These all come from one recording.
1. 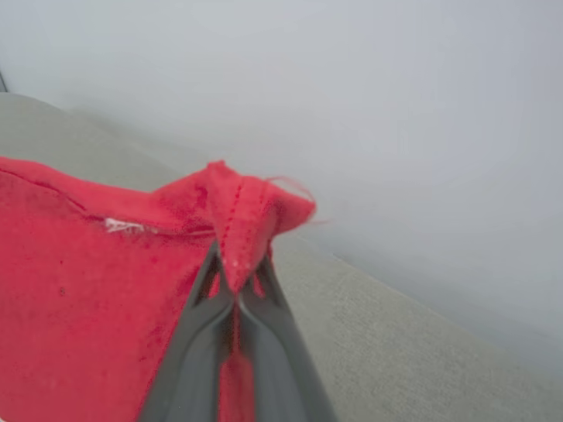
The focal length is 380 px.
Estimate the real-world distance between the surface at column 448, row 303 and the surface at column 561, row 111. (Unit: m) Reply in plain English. Estimated: 0.295 m.
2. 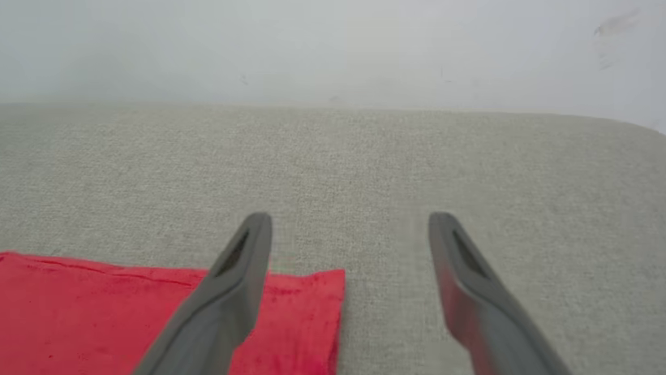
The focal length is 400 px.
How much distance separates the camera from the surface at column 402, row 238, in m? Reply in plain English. I'd estimate 0.242 m.
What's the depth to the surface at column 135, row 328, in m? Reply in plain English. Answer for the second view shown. It's 0.200 m away.
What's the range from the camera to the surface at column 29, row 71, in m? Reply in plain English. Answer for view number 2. About 0.603 m from the camera.
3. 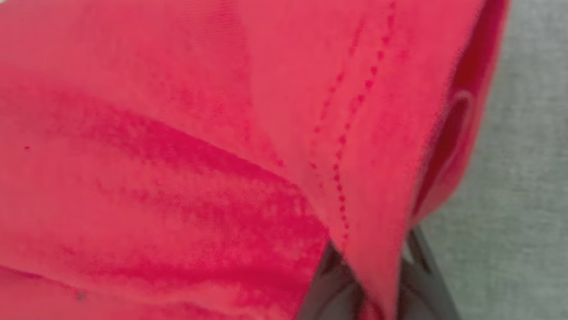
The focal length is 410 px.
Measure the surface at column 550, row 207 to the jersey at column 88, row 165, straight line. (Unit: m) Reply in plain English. Roughly 0.142 m in a straight line.
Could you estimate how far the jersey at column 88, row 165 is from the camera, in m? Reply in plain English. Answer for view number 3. It's about 0.147 m away.
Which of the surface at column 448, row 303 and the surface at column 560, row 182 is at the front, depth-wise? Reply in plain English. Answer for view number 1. Looks like the surface at column 560, row 182.
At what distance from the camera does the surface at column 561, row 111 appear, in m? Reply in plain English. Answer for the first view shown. I'd say 0.401 m.
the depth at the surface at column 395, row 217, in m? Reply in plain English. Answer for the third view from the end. About 0.554 m from the camera.
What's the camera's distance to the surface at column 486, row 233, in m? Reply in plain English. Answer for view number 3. Roughly 0.105 m from the viewpoint.
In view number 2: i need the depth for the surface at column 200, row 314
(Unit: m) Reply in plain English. The camera is 0.074 m from the surface at column 200, row 314.
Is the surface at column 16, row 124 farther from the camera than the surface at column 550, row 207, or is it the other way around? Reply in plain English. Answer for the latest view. I'd go with the surface at column 16, row 124.
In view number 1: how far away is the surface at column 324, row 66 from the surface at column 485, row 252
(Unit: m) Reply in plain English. Straight line: 0.313 m.
